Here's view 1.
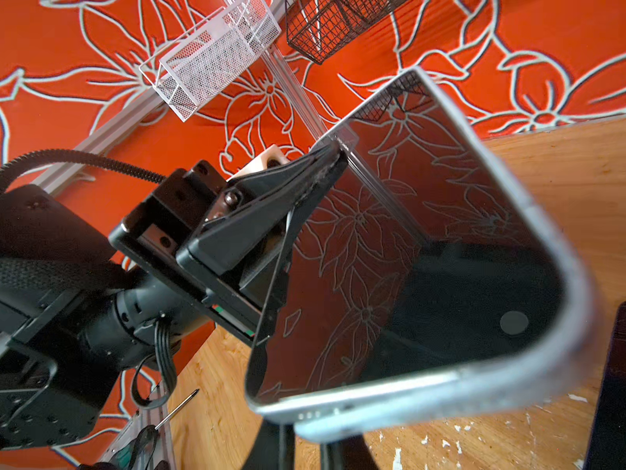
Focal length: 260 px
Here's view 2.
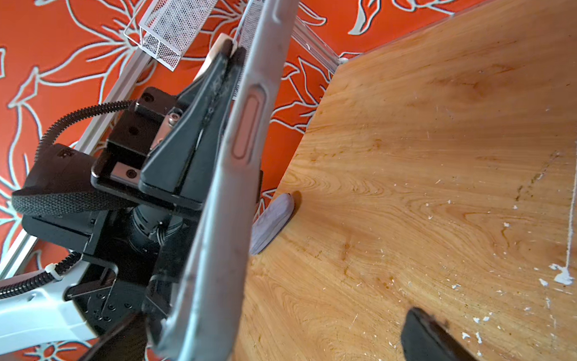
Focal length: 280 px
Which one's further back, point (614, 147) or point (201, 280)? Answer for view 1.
point (614, 147)
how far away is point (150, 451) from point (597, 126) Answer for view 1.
around 33.4 inches
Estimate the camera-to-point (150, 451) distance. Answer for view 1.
around 18.7 inches
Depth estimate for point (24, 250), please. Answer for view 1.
around 5.2 inches
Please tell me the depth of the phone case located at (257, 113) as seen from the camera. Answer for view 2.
around 2.8 inches
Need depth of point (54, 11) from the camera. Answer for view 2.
around 21.2 inches
